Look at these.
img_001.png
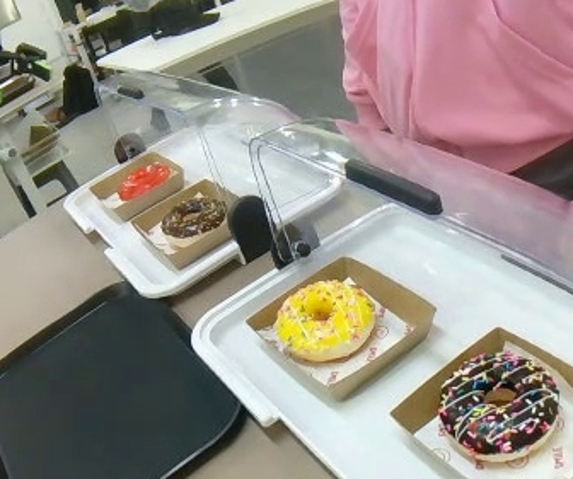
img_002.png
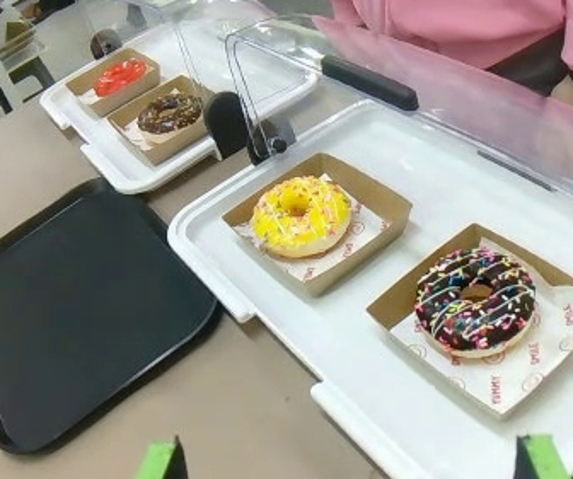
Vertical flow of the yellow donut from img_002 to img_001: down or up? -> down
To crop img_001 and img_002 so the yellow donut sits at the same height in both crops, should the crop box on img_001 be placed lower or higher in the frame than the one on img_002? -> lower
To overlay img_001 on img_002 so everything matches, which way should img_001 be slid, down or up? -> up
